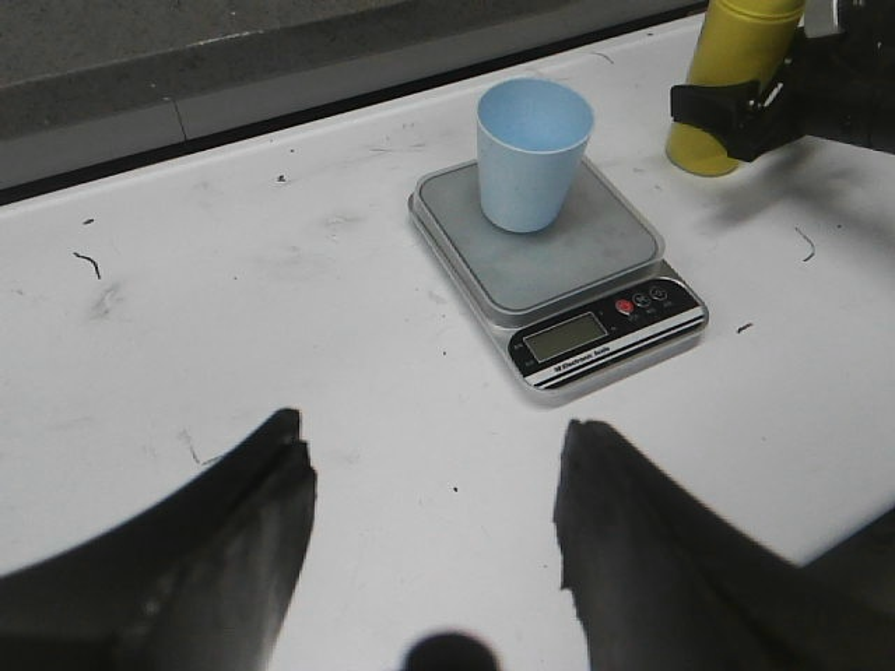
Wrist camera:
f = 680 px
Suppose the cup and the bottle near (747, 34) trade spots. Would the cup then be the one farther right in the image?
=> yes
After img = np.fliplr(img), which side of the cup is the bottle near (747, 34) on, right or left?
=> left
